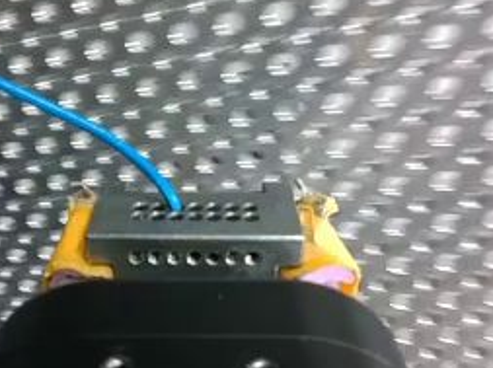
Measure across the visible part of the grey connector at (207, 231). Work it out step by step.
Actual span ≈ 4.1 cm
Edges: (86, 231), (303, 231)
Span in the image = 303 − 86 = 217 px
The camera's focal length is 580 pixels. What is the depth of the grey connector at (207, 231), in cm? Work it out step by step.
Distance = focal length × actual span ÷ span in the image = 580 × 4.1 ÷ 217 = 11.0 cm
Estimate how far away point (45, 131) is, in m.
0.287
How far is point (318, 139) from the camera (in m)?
0.255
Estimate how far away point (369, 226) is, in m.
0.268
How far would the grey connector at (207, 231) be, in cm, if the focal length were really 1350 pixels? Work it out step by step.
Distance = focal length × actual span ÷ span in the image = 1350 × 4.1 ÷ 217 = 25.5 cm
